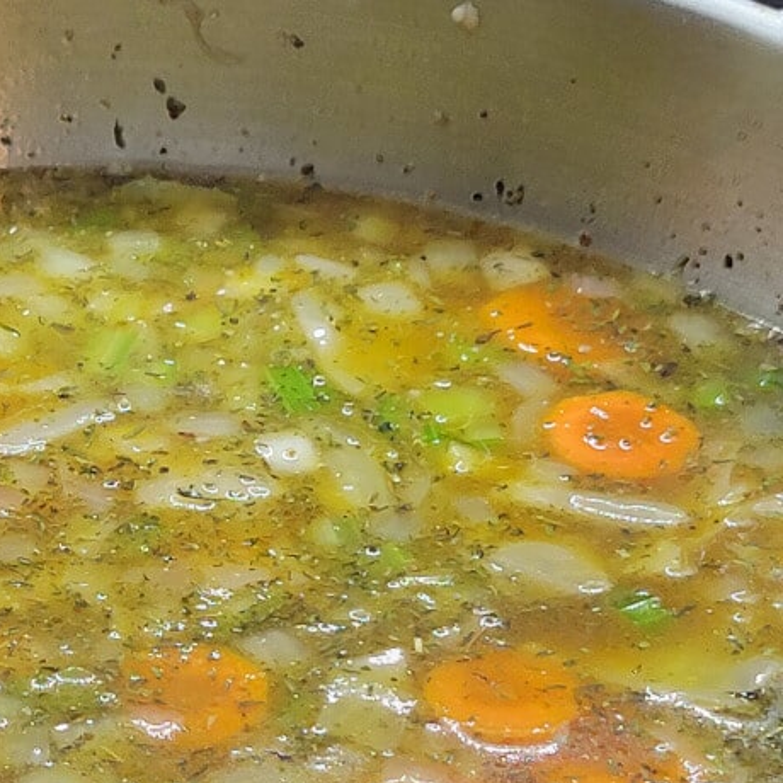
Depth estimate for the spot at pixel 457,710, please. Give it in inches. 15.5
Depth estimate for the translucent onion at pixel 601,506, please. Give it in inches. 17.1
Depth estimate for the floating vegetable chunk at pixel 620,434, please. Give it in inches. 17.8
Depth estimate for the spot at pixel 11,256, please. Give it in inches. 19.8
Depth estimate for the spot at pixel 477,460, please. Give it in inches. 17.5
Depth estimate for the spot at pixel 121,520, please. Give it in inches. 16.8
